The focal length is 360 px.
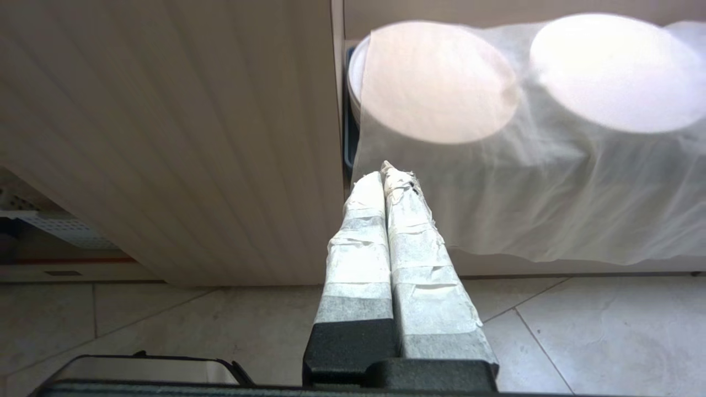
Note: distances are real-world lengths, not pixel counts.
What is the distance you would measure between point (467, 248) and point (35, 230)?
989mm

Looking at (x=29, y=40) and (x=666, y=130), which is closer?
(x=29, y=40)

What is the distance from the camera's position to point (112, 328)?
2.640ft

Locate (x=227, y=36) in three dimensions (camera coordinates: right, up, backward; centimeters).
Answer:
(-9.6, 12.6, -27.1)

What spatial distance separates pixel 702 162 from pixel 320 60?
52.6cm

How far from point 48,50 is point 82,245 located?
26.32 inches

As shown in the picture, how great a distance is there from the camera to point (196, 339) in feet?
2.585

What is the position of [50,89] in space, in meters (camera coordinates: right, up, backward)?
(-0.272, 0.101, -0.318)

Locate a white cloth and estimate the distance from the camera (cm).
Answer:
[551, 182], 48.1 cm

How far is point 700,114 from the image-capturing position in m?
0.457

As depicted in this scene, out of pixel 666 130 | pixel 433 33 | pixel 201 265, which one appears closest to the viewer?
pixel 666 130

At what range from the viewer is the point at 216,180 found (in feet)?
1.463

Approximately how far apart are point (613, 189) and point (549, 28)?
26.9 cm

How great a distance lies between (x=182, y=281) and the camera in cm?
77.9

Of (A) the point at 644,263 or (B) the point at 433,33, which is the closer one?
(B) the point at 433,33

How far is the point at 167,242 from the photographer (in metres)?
0.612

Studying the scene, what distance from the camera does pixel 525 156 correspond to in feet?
1.514

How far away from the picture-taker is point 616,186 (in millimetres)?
495
